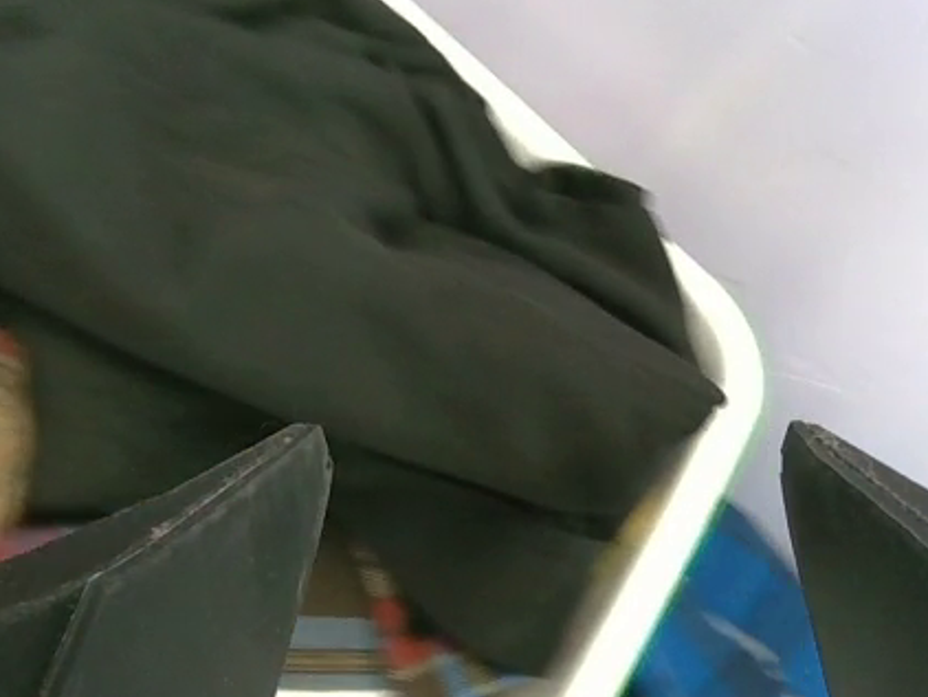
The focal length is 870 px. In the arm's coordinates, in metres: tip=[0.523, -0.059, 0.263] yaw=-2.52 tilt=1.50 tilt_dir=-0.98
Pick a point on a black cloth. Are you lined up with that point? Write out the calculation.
Black cloth: pixel (155, 137)
Where the gripper would land if lowered straight down: (424, 567)
Error right in the picture ≈ -0.077 m
Error up in the picture ≈ 0.057 m
Picture right, in the arm's axes = (cos(yaw), sin(yaw)) = (cos(-2.52), sin(-2.52)) = (-0.813, -0.582)
Picture up, in the arm's axes = (-sin(yaw), cos(yaw)) = (0.582, -0.813)
Move = error right × picture right + error up × picture up = -0.077 × (-0.813, -0.582) + 0.057 × (0.582, -0.813) = (0.096, -0.002) m
New position = tip + move = (0.523, -0.059) + (0.096, -0.002) = (0.619, -0.061) m
Length of the move = √(0.096² + (-0.002)²) = 0.096 m
Lined up (within 0.02 m)? 0.096 ≥ 0.02, so no
